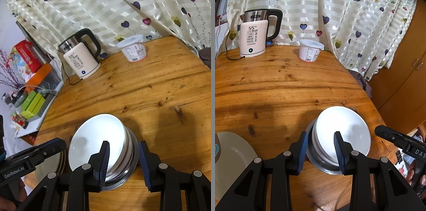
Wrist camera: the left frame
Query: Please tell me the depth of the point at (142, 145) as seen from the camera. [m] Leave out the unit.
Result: 0.102
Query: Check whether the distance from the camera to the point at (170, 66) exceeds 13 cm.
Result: Yes
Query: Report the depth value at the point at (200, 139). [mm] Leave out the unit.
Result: 142
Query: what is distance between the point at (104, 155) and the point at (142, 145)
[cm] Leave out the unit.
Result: 3.7
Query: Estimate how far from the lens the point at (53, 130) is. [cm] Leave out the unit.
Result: 45.1
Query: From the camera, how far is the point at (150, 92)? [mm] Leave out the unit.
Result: 285
